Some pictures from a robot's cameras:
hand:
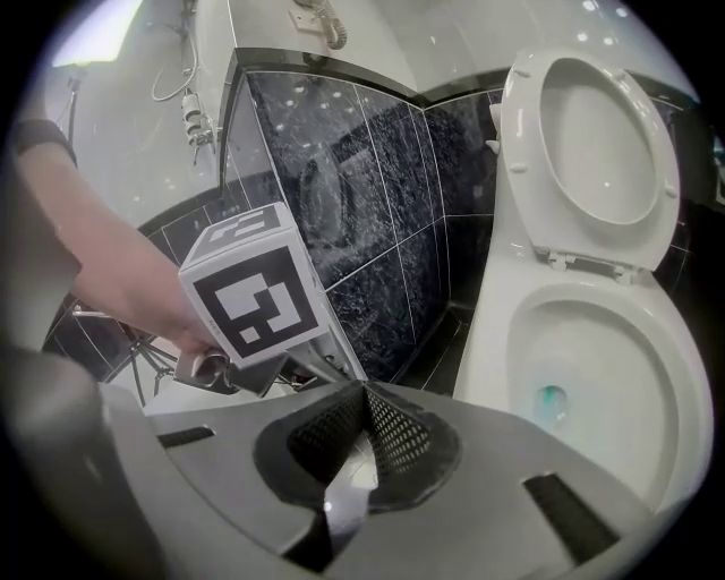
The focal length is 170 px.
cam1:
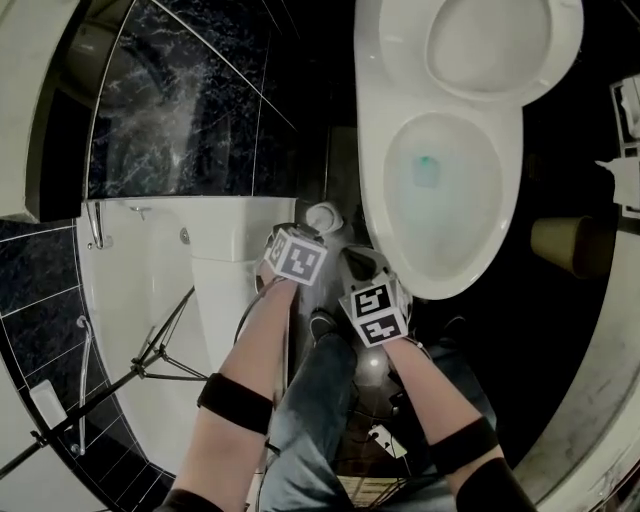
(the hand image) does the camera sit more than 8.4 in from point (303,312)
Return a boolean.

False

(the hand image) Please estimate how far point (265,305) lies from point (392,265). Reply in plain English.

Straight line: 14.5 in.

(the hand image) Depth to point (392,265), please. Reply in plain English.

16.6 in.

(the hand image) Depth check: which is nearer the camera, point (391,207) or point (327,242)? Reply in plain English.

The nearer one is point (327,242).

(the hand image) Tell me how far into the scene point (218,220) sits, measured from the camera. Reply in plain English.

I'd say 6.7 in.

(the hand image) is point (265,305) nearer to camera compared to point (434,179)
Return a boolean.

True

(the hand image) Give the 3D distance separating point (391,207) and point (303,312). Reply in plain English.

14.6 in or so.

